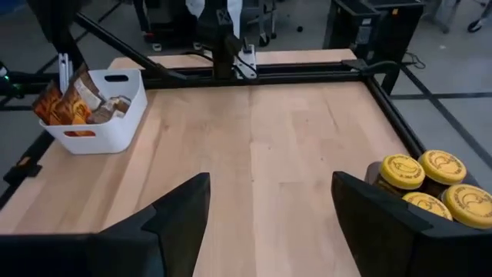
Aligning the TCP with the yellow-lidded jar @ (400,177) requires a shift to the right.
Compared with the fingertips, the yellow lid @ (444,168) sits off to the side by 23.1 centimetres to the right.
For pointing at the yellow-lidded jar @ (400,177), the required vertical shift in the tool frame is down.
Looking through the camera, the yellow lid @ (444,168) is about 30.3 centimetres away.
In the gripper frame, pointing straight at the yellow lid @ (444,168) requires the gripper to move down.
